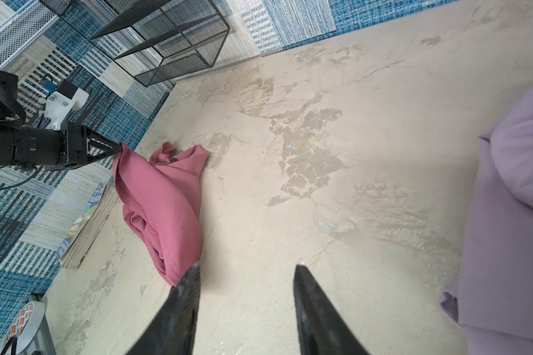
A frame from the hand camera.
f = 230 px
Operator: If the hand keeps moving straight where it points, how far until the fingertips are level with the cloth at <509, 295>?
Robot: approximately 2.1 cm
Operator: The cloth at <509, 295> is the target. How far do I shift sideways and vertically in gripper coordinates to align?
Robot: right 15.8 cm, then down 4.5 cm
